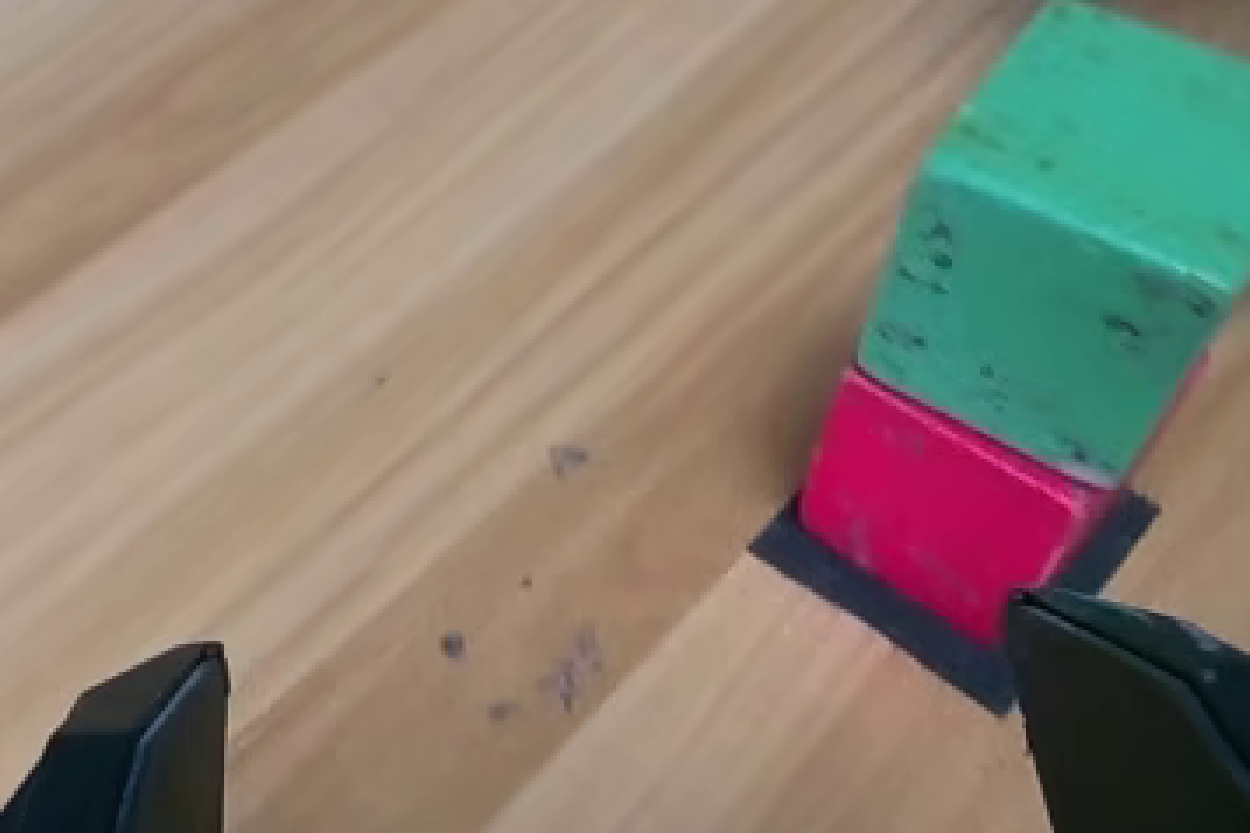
(1) Whats the length of the green block @ (1097, 208)
Measure in millimeters.
Solution: 55 millimetres.
(2) How wide is the green block @ (1097, 208) where the fingers would close on it, in millimeters?
Solution: 38 millimetres.
